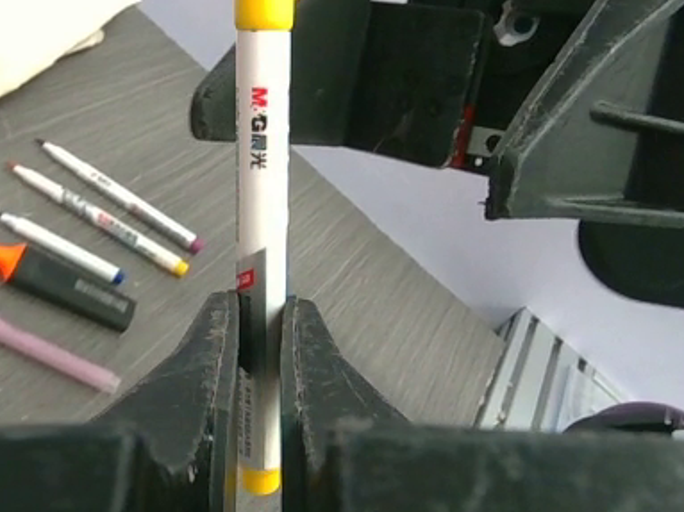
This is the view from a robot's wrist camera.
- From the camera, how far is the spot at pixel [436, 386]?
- 0.549 m
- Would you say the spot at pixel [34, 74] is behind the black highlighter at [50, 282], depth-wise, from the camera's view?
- Yes
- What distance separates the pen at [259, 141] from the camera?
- 0.129 m
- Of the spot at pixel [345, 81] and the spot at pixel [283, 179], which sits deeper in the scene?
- The spot at pixel [345, 81]
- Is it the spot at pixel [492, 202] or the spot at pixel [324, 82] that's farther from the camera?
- The spot at pixel [324, 82]
